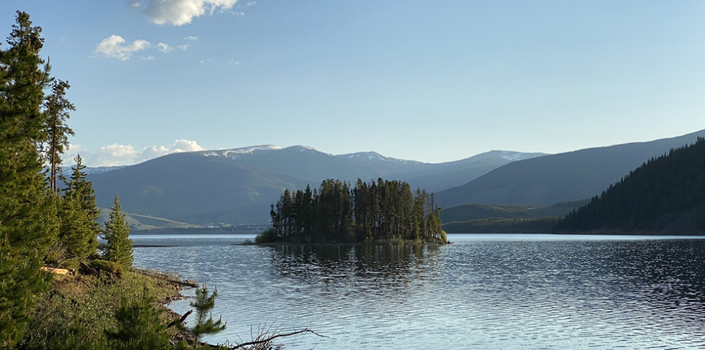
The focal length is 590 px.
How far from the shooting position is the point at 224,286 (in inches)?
2753

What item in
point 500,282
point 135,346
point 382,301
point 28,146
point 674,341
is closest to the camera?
point 135,346

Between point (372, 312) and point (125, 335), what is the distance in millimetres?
32712

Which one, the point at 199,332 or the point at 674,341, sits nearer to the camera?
the point at 199,332

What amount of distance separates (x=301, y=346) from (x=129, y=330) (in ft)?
65.0

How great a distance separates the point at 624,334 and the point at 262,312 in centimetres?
2709

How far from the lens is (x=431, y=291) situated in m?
63.4

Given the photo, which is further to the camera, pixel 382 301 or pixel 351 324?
pixel 382 301

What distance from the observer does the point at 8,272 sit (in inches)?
766

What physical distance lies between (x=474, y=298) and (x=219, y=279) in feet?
118

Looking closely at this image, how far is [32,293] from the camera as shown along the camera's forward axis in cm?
2089

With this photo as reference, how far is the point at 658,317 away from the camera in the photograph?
4500 centimetres

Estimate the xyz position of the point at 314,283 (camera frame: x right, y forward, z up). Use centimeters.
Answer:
(-463, 7306, -1329)

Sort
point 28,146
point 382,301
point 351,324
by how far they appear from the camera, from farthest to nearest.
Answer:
point 382,301 > point 351,324 > point 28,146

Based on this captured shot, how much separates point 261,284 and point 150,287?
20820 millimetres

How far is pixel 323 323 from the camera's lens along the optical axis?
4416 cm

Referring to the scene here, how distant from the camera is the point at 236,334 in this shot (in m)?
39.5

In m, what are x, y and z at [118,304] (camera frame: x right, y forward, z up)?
(-15.36, 39.09, -8.50)

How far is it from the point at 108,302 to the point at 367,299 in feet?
82.8

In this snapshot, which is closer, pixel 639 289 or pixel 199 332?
pixel 199 332

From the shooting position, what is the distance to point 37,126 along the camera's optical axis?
2456cm

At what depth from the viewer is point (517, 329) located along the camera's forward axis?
41406 mm

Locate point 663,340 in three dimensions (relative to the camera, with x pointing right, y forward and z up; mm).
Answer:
(19362, 37000, -10284)
